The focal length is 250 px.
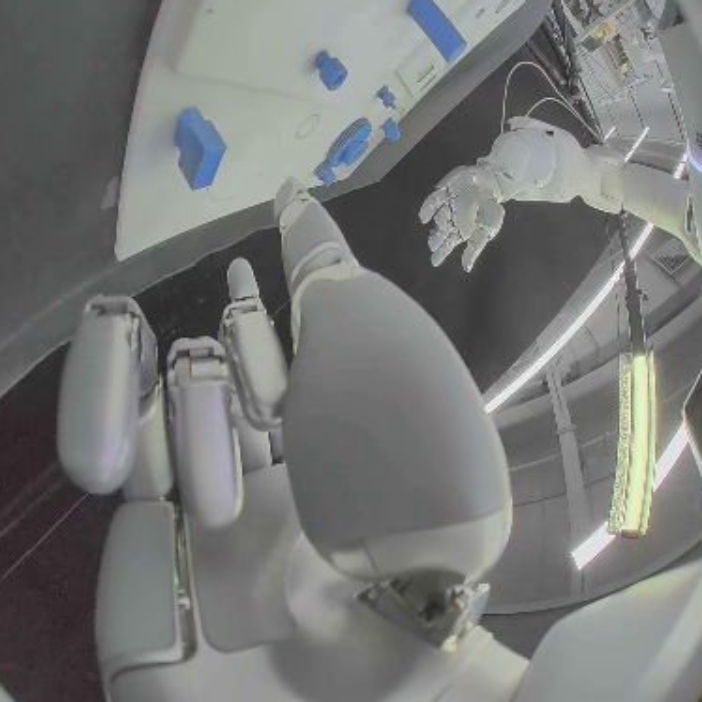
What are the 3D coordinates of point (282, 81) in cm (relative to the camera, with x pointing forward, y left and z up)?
(9.0, 3.0, 10.3)

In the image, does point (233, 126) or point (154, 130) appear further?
point (233, 126)

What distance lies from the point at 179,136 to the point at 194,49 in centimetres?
4.2

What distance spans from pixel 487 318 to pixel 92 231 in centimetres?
133.0

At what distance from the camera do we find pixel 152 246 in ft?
0.463

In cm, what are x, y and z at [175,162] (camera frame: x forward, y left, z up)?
(9.4, 9.0, 7.7)

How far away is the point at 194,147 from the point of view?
3.01 inches

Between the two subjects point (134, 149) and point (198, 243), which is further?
point (198, 243)

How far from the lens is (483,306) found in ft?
3.679

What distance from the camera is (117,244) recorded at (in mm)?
103

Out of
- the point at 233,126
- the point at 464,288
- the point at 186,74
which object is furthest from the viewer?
the point at 464,288

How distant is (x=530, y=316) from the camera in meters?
1.150

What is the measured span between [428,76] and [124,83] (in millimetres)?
310

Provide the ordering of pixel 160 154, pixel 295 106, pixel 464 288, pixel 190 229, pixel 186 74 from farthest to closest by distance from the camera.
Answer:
pixel 464 288 > pixel 190 229 > pixel 295 106 > pixel 160 154 > pixel 186 74

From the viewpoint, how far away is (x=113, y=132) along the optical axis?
0.178 feet

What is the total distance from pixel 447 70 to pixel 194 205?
0.371 metres

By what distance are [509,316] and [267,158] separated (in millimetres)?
1304

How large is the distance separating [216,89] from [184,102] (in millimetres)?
16

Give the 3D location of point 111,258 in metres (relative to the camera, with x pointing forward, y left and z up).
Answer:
(0.109, 0.152, 0.043)

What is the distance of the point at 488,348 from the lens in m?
1.196

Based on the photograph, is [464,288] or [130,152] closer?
[130,152]

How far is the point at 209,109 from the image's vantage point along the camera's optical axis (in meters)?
0.083

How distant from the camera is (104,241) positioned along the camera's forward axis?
9.3 centimetres
